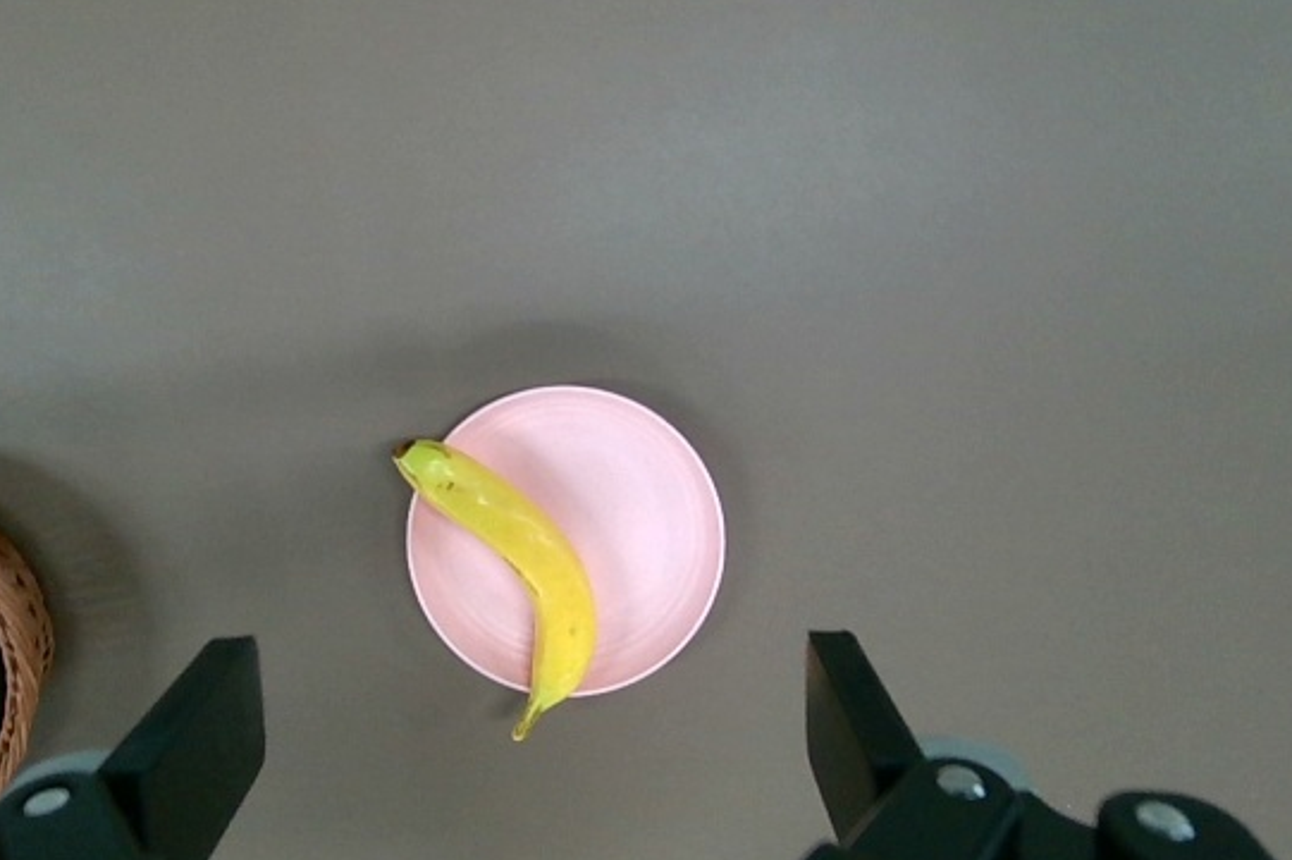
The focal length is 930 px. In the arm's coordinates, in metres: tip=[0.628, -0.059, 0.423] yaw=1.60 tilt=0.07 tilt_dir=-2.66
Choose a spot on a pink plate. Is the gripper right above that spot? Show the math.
Pink plate: pixel (593, 455)
Going straight down, the gripper lands at: (593, 370)
Offset right in the image: about -0.001 m
Offset up in the image: about -0.054 m
Image right, in the arm's axes = (cos(yaw), sin(yaw)) = (cos(1.60), sin(1.60)) = (-0.029, 1.000)
Image up, in the arm's axes = (-sin(yaw), cos(yaw)) = (-1.000, -0.029)
Move = offset right * image right + offset up * image up = -0.001 * (-0.029, 1.000) + (-0.054) * (-1.000, -0.029) = (0.054, 0.001) m
New position = tip + move = (0.628, -0.059) + (0.054, 0.001) = (0.682, -0.058) m
Distance to move = sqrt(0.054^2 + 0.001^2) = 0.054 m
Lined up (within 0.02 m)? 0.054 >= 0.02, so no
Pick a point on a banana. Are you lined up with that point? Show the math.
Banana: pixel (454, 483)
Going straight down, the gripper lands at: (593, 370)
Offset right in the image: about -0.082 m
Offset up in the image: about -0.062 m
Image right, in the arm's axes = (cos(yaw), sin(yaw)) = (cos(1.60), sin(1.60)) = (-0.029, 1.000)
Image up, in the arm's axes = (-sin(yaw), cos(yaw)) = (-1.000, -0.029)
Move = offset right * image right + offset up * image up = -0.082 * (-0.029, 1.000) + (-0.062) * (-1.000, -0.029) = (0.064, -0.080) m
New position = tip + move = (0.628, -0.059) + (0.064, -0.080) = (0.692, -0.139) m
Distance to move = sqrt(0.064^2 + (-0.080)^2) = 0.102 m
Lined up (within 0.02 m)? 0.102 >= 0.02, so no
